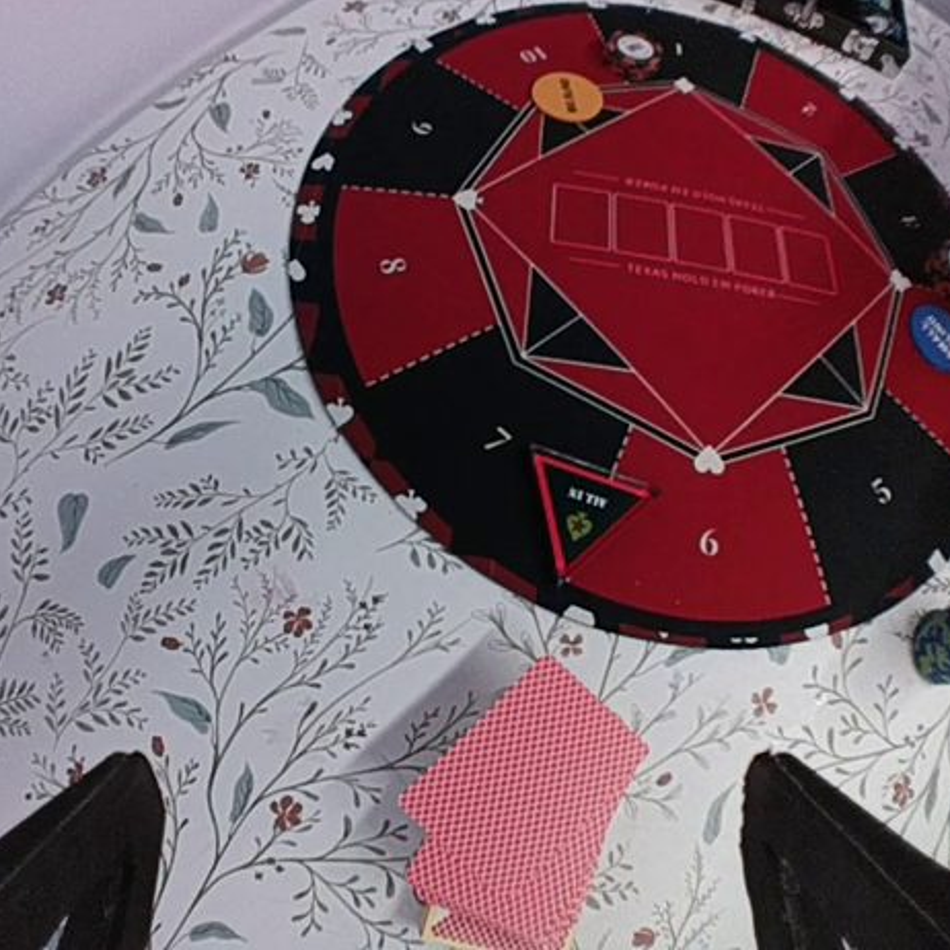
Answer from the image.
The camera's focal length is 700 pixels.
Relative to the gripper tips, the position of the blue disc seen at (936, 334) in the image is higher.
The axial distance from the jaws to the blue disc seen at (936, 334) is 0.308 m.
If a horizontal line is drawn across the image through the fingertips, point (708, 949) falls below it.
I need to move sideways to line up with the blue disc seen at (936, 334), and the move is 0.314 m to the right.
